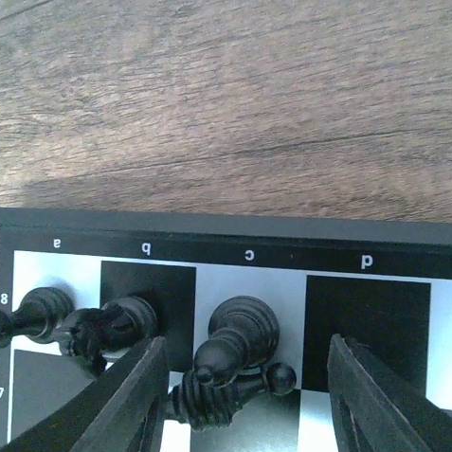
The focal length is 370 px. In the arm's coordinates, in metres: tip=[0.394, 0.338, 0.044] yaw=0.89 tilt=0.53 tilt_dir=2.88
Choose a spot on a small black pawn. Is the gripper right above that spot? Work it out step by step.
Small black pawn: pixel (242, 341)
Spot straight below the gripper: (247, 360)
Error right in the image ≈ 0.002 m
Error up in the image ≈ 0.008 m
Image right, in the arm's axes = (cos(yaw), sin(yaw)) = (cos(0.89), sin(0.89)) = (0.629, 0.777)
Image up, in the arm's axes = (-sin(yaw), cos(yaw)) = (-0.777, 0.629)
Move = error right × image right + error up × image up = 0.002 × (0.629, 0.777) + 0.008 × (-0.777, 0.629) = (-0.005, 0.007) m
Target = tip + move = (0.394, 0.338) + (-0.005, 0.007) = (0.389, 0.345) m
Length of the move = √((-0.005)² + 0.007²) = 0.009 m
Lined up (within 0.02 m)? 0.009 < 0.02, so yes
